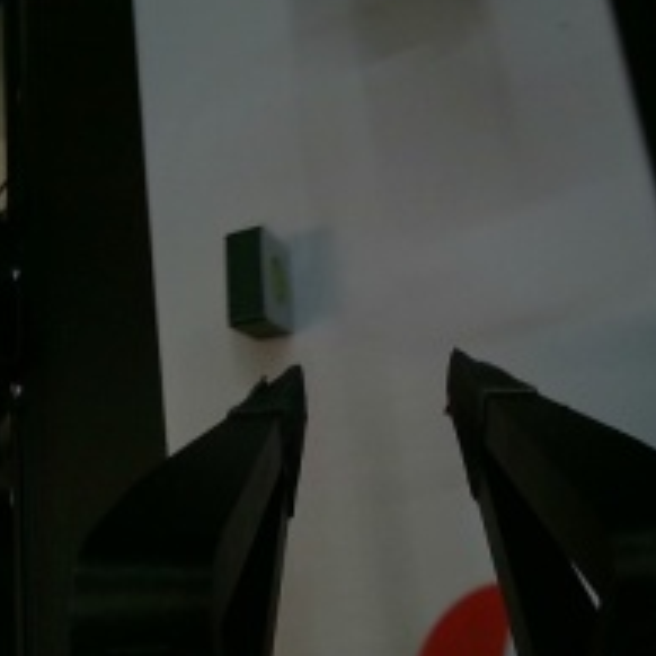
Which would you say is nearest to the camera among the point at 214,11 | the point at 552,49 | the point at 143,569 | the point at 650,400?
the point at 143,569

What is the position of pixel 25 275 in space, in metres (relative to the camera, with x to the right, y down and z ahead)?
(-0.200, -0.026, 0.356)

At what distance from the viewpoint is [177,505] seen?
0.08 m

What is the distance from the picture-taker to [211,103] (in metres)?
0.33

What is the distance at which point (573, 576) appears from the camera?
105 millimetres

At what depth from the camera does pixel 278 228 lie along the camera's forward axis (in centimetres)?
30.5

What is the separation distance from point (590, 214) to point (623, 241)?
19 mm

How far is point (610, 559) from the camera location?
69 millimetres

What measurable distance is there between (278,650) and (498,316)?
170mm

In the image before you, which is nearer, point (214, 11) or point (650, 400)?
point (650, 400)

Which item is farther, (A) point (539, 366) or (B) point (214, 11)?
(B) point (214, 11)

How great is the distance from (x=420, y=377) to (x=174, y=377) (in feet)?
0.47

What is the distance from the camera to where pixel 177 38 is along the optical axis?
1.136ft

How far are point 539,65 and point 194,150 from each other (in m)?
0.20

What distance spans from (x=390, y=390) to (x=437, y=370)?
2.6 cm

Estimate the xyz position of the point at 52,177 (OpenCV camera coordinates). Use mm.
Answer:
(-185, -76, 362)

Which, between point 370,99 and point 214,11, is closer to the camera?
point 370,99

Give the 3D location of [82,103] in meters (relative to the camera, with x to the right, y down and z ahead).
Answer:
(-0.166, -0.114, 0.363)

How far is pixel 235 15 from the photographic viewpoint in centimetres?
33.5

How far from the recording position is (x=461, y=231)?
10.77 inches

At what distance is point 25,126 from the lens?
376 millimetres

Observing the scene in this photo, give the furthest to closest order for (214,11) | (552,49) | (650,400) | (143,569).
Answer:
1. (214,11)
2. (552,49)
3. (650,400)
4. (143,569)

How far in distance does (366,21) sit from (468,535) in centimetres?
22.1
